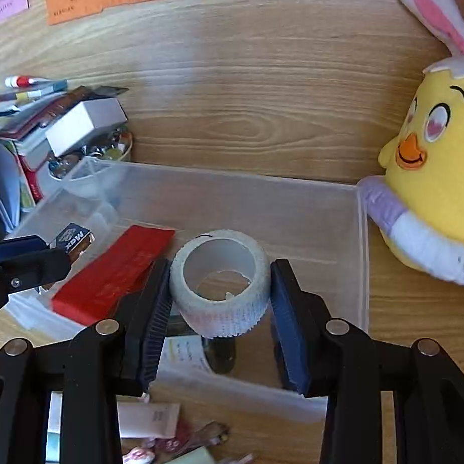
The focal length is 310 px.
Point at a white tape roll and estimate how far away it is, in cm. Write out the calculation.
Pixel: (212, 252)
Endpoints: (219, 229), (219, 337)
Size in pixels = 337 - 229 = 108 px
True size ~ 4.2 cm
Distance = focal length * true size / size in pixels = 310 * 4.2 / 108 = 12.1 cm
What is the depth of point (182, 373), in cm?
12.8
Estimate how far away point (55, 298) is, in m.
0.211
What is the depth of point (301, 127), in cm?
32.4
